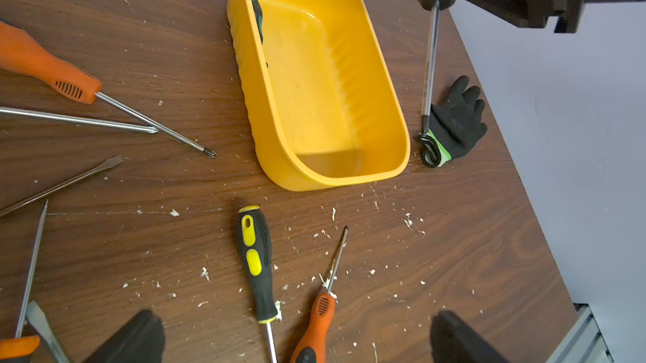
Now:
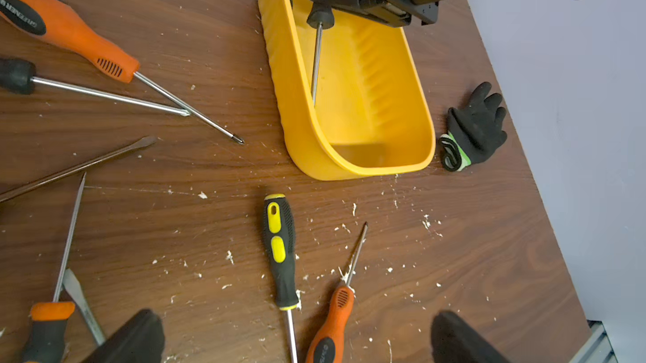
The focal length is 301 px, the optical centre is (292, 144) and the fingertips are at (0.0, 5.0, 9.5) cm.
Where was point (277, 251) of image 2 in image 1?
[252, 264]
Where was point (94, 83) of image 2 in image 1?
[53, 106]
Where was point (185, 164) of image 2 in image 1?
[154, 182]
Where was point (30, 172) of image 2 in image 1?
out of view
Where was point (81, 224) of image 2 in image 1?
[44, 253]
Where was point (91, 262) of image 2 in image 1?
[57, 292]
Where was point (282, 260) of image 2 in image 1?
[258, 273]
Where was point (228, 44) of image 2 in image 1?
[196, 56]
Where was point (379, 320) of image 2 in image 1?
[362, 323]
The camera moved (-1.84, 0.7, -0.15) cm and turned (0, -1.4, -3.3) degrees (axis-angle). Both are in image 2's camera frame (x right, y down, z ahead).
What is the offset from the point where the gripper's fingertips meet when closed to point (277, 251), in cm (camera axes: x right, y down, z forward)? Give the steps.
In image 1: (252, 264)
Lens distortion: small
Corrected for the turn = (252, 264) rotated by (0, 1.4, 3.3) degrees = (253, 261)
Parallax in x = 253 - 277 = -24 px
Pixels from centre = 253 - 292 = -39 px
Depth = (focal length * move right - pixels from centre * move ahead) / parallax = (301 * (-1.84) - (-39) * (-0.15)) / (-24) = (-553.84 - 5.85) / (-24) = -559.69 / (-24) = 23.3 cm
Right of the camera ≈ -1.2 cm
Down from the camera ≈ 7.7 cm
Offset = (right, down, depth) - fingertips = (-1.2, 7.7, 23.3) - (0.0, 5.0, 9.5) = (-1.2, 2.7, 13.8) cm
Between the fingers? no
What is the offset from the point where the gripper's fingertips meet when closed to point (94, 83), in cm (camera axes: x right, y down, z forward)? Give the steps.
In image 1: (53, 106)
Lens distortion: small
Corrected for the turn = (53, 106) rotated by (0, 1.4, 3.3) degrees = (67, 93)
Parallax in x = 67 - 94 = -27 px
Pixels from centre = 67 - 292 = -225 px
Depth = (focal length * move right - pixels from centre * move ahead) / parallax = (301 * (-1.84) - (-225) * (-0.15)) / (-27) = (-553.84 - 33.75) / (-27) = -587.59 / (-27) = 21.8 cm
Right of the camera ≈ -14.4 cm
Down from the camera ≈ -4.2 cm
Offset = (right, down, depth) - fingertips = (-14.4, -4.2, 21.8) - (0.0, 5.0, 9.5) = (-14.4, -9.2, 12.3) cm
Between the fingers? no
